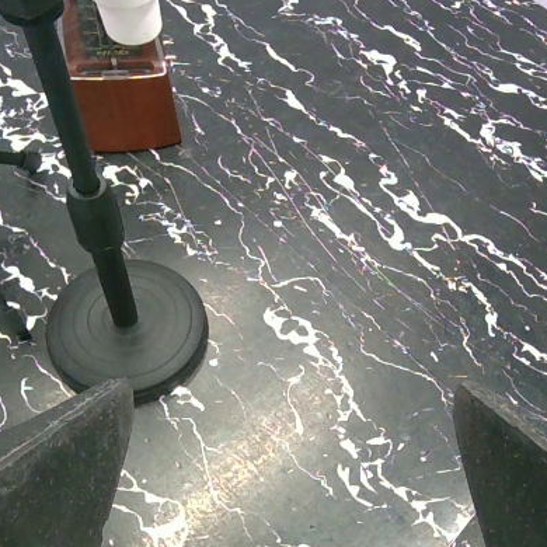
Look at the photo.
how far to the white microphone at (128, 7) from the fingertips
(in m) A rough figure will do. Estimated at 0.18 meters.
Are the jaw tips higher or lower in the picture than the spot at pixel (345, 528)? The jaw tips are higher in the picture.
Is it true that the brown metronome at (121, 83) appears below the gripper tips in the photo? No.
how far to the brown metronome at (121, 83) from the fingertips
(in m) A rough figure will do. Estimated at 0.37 meters.
